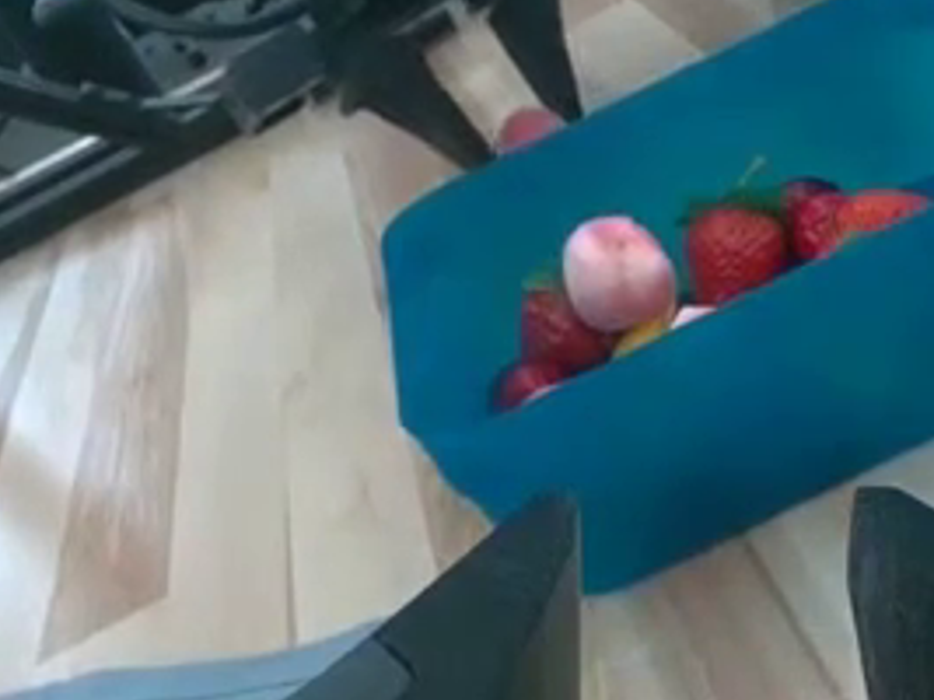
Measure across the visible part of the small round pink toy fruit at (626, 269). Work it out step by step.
True size: about 2.9 cm
Edges: (569, 288), (666, 256)
Apparent size = sqrt((666 - 569)^2 + (288 - 256)^2) = 102 px
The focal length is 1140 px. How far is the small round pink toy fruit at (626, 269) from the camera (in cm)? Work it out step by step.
Depth = focal length * true size / apparent size = 1140 * 2.9 / 102 = 32.4 cm
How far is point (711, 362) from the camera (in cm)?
24.9
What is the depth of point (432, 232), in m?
0.342
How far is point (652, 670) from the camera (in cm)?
26.3
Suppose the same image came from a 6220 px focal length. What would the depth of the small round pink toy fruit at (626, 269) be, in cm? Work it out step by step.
Depth = focal length * true size / apparent size = 6220 * 2.9 / 102 = 176.8 cm
